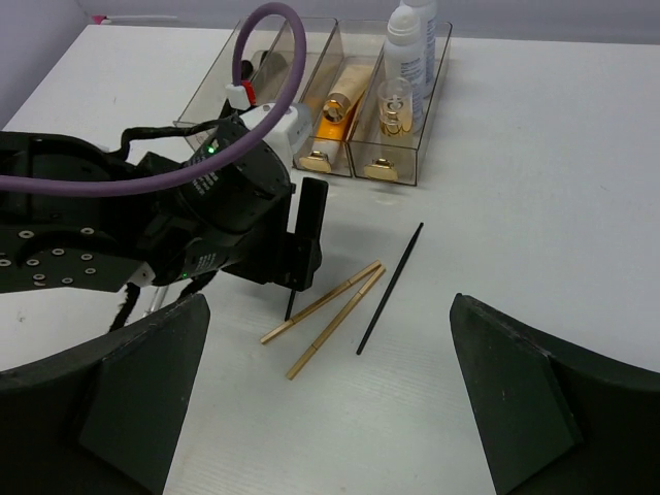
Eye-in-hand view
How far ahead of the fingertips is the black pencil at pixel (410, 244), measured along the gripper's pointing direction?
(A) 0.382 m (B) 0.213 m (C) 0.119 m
(B) 0.213 m

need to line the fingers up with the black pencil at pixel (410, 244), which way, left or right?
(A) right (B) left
(A) right

